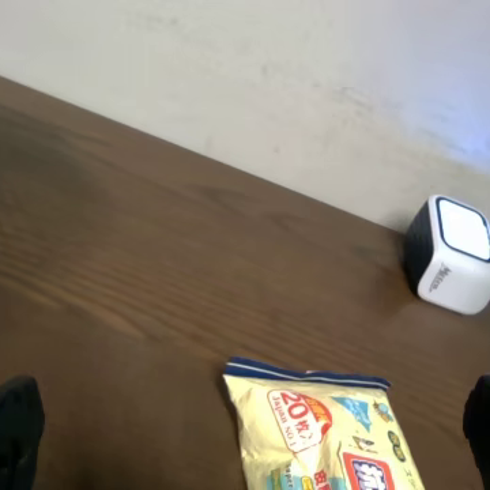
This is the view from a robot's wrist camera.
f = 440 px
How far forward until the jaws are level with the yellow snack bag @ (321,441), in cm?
Projected onto the approach axis, the distance from the fingertips to the yellow snack bag @ (321,441) comes to 10.7 centimeters.
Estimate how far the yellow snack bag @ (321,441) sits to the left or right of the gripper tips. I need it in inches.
In the left-right direction, the yellow snack bag @ (321,441) is displaced from the claw by 1.7 inches right.
